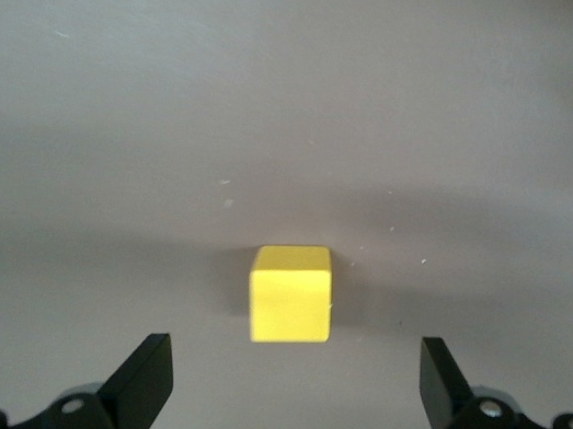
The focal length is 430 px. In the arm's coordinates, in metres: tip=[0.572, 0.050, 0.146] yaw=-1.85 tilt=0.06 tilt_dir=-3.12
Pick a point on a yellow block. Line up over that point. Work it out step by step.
Yellow block: at (289, 276)
Spot straight below the gripper: (307, 242)
Offset right in the picture ≈ -0.011 m
Offset up in the picture ≈ -0.009 m
Picture right, in the arm's axes = (cos(yaw), sin(yaw)) = (cos(-1.85), sin(-1.85)) = (-0.276, -0.961)
Picture up, in the arm's axes = (-sin(yaw), cos(yaw)) = (0.961, -0.276)
Move = offset right · picture right + offset up · picture up = -0.011 · (-0.276, -0.961) + (-0.009) · (0.961, -0.276) = (-0.006, 0.013) m
Goal = tip + move = (0.572, 0.050) + (-0.006, 0.013) = (0.566, 0.063) m
Length of the move = √((-0.006)² + 0.013²) = 0.014 m
Lined up before moving (within 0.02 m)? 0.014 < 0.02, so yes
